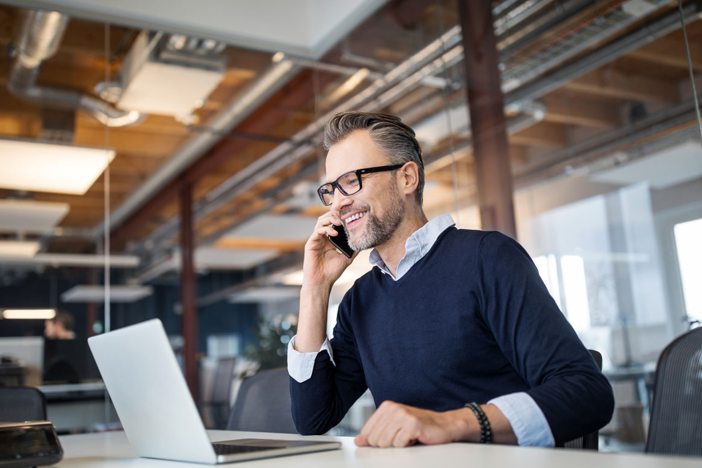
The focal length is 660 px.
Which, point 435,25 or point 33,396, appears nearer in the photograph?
point 33,396

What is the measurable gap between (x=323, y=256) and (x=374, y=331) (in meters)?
0.29

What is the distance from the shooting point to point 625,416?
3354mm

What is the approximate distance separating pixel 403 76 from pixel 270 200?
1.60 meters

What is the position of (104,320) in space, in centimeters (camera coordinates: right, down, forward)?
(-163, 57, 433)

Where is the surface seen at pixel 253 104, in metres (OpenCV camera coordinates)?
(-0.77, -1.01, 5.17)

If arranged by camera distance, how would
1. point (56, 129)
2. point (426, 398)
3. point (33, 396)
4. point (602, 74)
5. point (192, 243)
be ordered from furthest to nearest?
1. point (192, 243)
2. point (56, 129)
3. point (602, 74)
4. point (33, 396)
5. point (426, 398)

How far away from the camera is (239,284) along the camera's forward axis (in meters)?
5.32

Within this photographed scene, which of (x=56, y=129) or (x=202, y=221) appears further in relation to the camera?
(x=202, y=221)

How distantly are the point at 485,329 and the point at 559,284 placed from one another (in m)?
2.30

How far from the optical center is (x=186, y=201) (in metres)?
5.20

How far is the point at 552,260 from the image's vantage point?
12.2ft

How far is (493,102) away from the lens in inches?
161

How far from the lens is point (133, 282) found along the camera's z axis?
15.0 ft

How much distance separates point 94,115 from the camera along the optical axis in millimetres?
4527

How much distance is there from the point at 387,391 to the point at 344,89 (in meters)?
3.69

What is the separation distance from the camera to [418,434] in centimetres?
116

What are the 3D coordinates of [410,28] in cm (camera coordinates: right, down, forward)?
(41, -141, 453)

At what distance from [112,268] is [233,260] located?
1109mm

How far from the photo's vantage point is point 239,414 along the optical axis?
84.3 inches

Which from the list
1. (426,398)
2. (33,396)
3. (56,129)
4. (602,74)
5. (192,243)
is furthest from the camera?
(192,243)

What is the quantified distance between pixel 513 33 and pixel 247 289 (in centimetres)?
282
